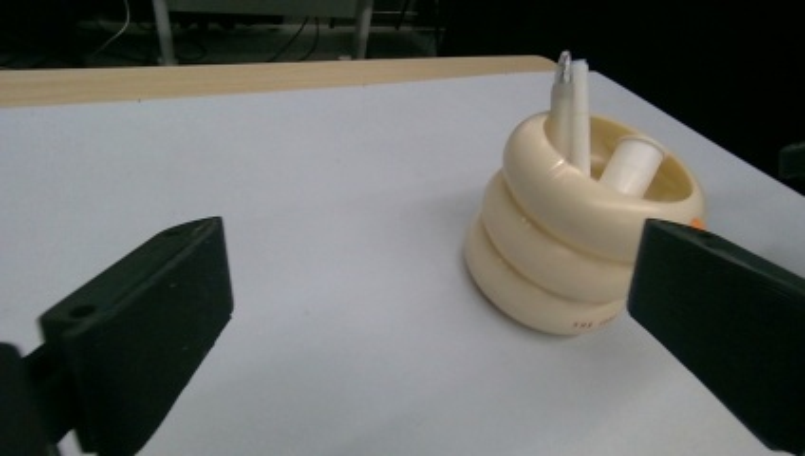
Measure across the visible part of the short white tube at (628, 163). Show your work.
Physical size ≈ 2.3 cm
Edge pixels: (613, 155), (654, 176)
Size in pixels = √((654 − 613)² + (176 − 155)²) = 46 px
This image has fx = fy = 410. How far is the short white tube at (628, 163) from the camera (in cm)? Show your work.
Depth = focal length × physical size / size in pixels = 410 × 2.3 / 46 = 20.5 cm
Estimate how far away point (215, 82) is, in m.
0.396
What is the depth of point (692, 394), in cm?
23.3
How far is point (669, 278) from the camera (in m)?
0.083
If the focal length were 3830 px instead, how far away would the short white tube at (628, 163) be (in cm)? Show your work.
Depth = focal length × physical size / size in pixels = 3830 × 2.3 / 46 = 191.5 cm
